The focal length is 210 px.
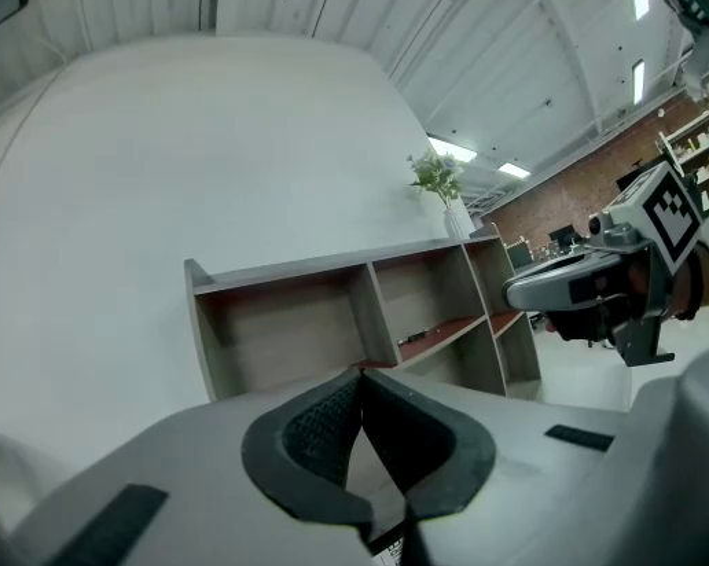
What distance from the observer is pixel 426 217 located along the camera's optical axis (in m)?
0.721

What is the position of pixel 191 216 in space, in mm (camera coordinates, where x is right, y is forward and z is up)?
(-398, 417, 156)

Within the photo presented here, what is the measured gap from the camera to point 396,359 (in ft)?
1.258

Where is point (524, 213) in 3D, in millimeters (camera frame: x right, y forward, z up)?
(4664, 4534, 1849)

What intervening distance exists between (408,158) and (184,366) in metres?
0.843

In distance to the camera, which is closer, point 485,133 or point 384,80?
point 384,80

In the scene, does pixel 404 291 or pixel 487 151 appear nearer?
pixel 404 291

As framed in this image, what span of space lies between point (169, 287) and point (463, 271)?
742 millimetres

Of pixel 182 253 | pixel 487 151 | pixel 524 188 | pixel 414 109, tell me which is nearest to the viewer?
pixel 182 253

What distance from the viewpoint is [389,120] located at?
0.816 m

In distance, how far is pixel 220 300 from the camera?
355 mm

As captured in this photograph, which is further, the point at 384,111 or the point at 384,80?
the point at 384,80

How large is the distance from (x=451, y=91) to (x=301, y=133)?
7.061 ft

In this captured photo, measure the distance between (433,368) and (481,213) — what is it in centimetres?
678.1

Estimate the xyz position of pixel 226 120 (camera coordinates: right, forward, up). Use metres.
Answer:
(-0.426, 0.501, 0.524)

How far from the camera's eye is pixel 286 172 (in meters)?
0.542

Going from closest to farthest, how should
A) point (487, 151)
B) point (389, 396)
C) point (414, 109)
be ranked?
point (389, 396), point (414, 109), point (487, 151)

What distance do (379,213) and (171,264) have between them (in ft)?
1.924

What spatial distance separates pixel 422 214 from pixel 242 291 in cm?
64.0

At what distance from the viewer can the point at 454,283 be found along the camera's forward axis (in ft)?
1.952

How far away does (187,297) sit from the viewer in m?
0.271

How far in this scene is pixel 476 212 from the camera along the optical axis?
18.416 feet

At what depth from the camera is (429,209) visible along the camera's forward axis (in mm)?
740
